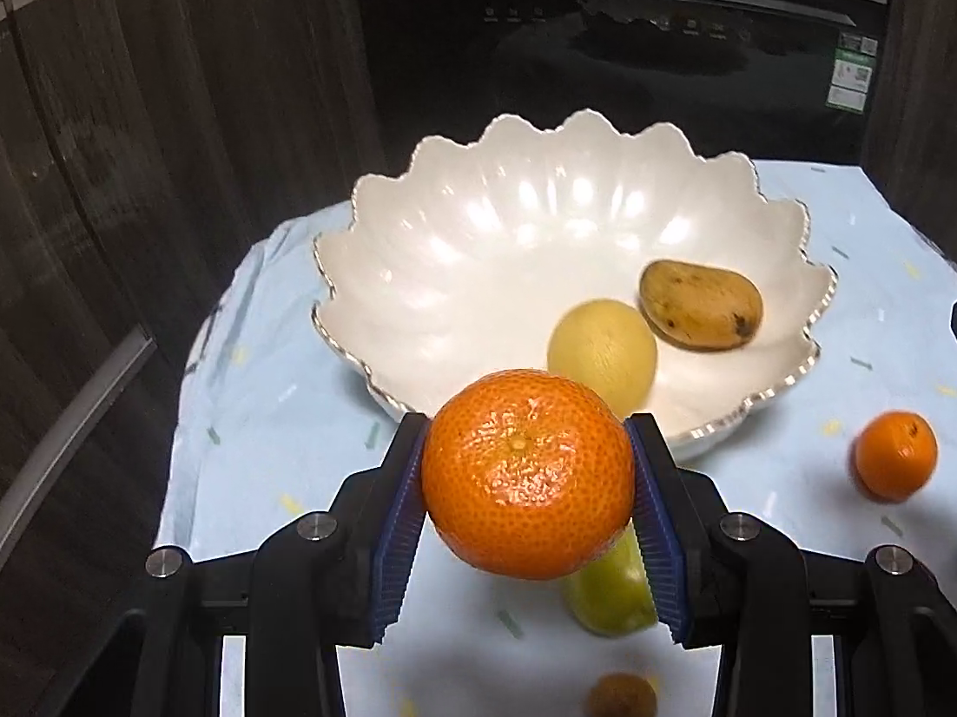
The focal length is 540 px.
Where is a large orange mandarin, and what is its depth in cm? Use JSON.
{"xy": [530, 474], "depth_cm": 9.1}
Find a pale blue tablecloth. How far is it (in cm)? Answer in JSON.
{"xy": [925, 309], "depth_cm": 30.5}
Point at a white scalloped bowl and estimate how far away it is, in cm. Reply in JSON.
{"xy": [447, 257], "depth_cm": 35.0}
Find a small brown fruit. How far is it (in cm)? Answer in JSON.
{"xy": [621, 704], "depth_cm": 14.9}
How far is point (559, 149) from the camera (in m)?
0.39
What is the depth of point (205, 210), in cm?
46.4
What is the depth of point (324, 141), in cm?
63.2
